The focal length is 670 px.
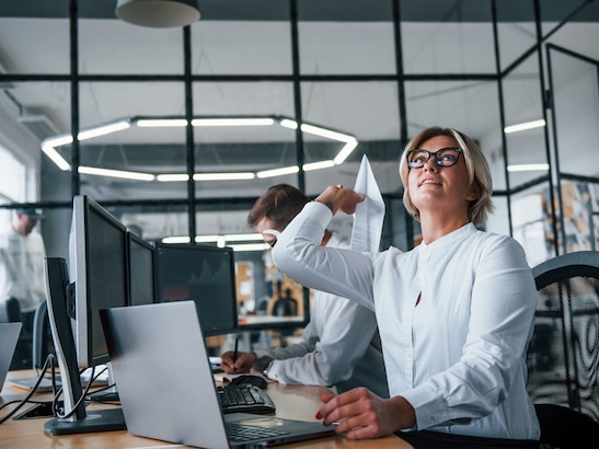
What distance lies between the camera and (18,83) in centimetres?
447

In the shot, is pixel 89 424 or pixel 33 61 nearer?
pixel 89 424

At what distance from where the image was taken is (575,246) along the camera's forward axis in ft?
17.3

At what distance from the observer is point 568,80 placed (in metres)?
5.33

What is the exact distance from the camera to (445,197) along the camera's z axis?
161 cm

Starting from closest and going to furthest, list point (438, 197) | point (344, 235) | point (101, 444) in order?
point (101, 444) < point (438, 197) < point (344, 235)

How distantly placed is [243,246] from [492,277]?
3.17 m

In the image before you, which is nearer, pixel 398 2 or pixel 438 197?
pixel 438 197

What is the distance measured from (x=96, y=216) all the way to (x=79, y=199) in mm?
112

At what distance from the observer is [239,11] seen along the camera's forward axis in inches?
187

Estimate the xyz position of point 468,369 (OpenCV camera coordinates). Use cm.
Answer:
(30, 26, 121)

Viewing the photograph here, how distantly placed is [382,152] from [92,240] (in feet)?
11.8

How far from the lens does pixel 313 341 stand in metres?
2.59

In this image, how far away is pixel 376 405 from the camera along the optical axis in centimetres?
110

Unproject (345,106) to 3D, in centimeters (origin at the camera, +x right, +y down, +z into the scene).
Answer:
(33, -84, 478)

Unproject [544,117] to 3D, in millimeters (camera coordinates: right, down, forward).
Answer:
(1792, -780, 4900)

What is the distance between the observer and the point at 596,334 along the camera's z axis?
147 cm

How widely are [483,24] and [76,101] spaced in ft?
9.85

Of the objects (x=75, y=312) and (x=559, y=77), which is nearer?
(x=75, y=312)

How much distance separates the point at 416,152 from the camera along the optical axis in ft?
5.45

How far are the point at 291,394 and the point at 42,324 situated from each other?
1.77 m

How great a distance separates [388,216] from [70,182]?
2140mm

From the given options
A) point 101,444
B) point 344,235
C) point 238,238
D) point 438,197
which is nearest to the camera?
point 101,444
